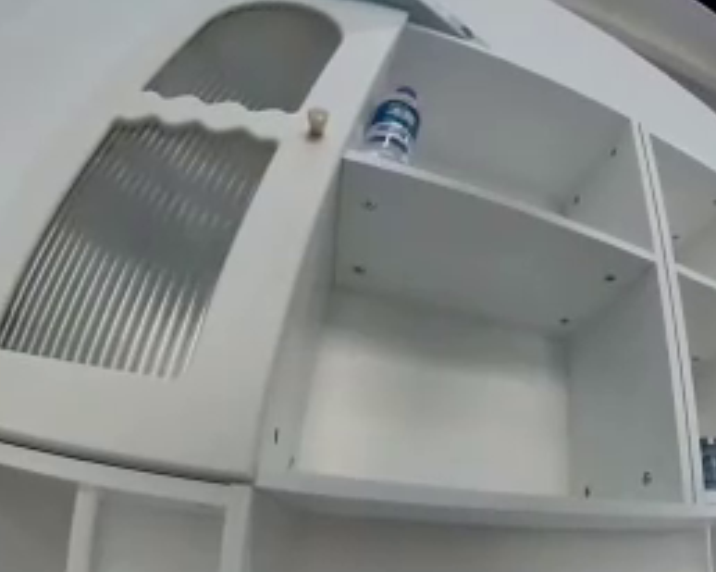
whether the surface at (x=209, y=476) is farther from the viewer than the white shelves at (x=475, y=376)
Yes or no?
No
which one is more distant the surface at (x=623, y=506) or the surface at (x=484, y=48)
The surface at (x=484, y=48)
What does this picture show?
It shows a white cabinet with a glass-paneled door and mostly empty open shelves holding a plastic bottle.
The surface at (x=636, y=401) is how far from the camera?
~403 mm
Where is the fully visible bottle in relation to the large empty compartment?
On the shelf above it
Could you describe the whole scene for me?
A white cabinet with open compartments is seen at a tilted angle, with a door on the left that has ribbed glass panels and a small knob. A clear plastic bottle with a blue label stands in an upper compartment, while the larger compartment below it is empty. Part of another bottle-like item with a blue label shows at the right edge.
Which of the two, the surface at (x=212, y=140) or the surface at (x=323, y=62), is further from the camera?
The surface at (x=323, y=62)
